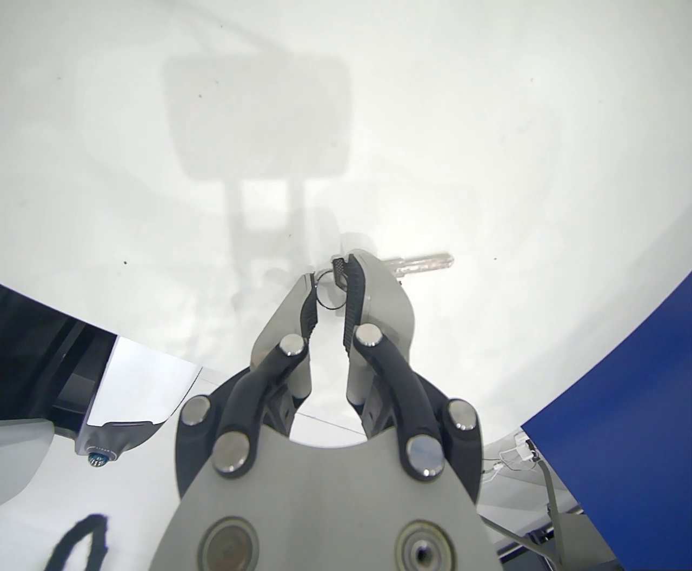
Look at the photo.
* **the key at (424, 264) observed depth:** 0.13 m
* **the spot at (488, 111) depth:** 0.11 m
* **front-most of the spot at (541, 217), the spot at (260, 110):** the spot at (260, 110)
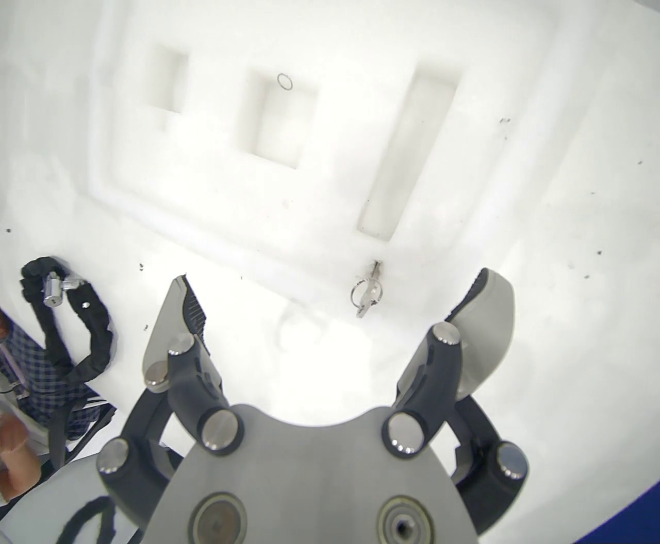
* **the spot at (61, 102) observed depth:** 0.25 m
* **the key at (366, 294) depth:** 0.16 m
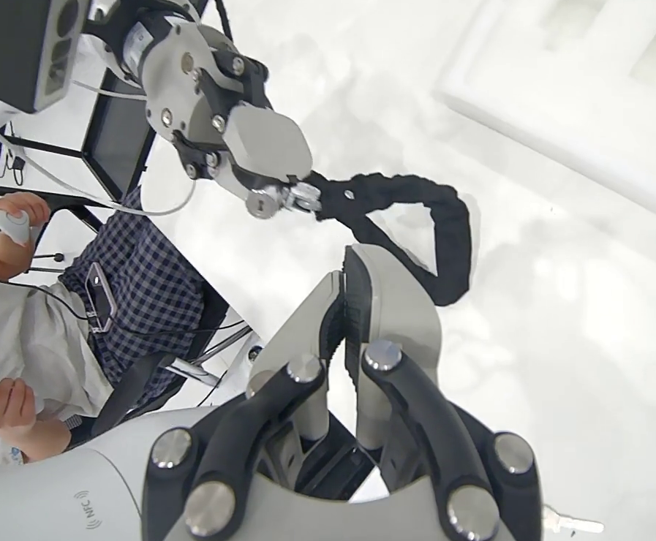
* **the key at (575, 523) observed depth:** 0.30 m
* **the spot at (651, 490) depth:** 0.26 m
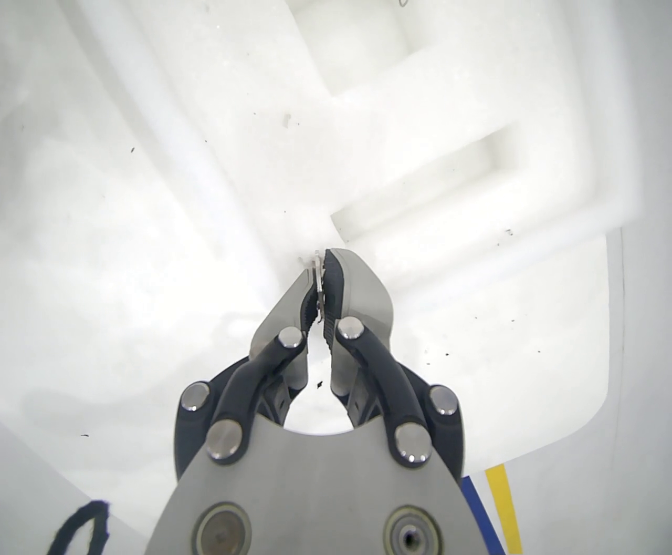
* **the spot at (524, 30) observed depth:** 0.10 m
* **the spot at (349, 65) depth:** 0.11 m
